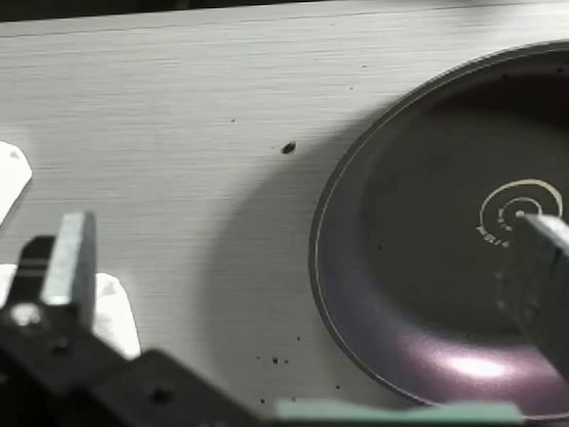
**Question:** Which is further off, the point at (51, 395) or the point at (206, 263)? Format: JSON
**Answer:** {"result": "point at (206, 263)"}

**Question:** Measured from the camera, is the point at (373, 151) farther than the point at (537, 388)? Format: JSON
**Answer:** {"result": false}

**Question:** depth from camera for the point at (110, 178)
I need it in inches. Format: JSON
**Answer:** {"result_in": 23.5}

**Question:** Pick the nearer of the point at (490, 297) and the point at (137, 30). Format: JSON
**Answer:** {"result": "point at (137, 30)"}

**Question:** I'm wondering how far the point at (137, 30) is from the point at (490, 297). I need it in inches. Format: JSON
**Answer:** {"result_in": 14.1}

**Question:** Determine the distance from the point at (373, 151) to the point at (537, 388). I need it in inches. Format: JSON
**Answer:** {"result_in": 9.9}

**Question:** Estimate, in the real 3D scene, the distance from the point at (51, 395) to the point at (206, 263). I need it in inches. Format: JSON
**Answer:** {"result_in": 21.4}

